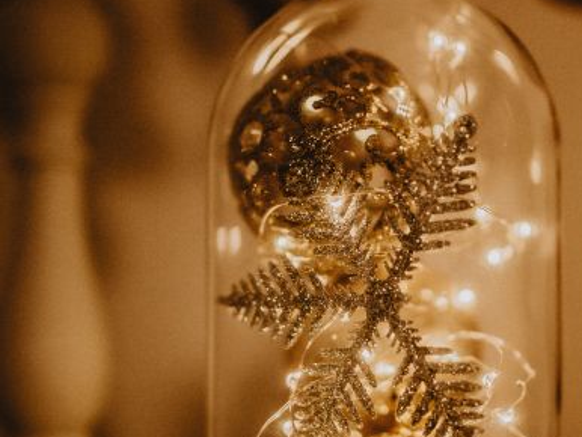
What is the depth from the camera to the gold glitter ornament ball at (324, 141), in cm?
48.3
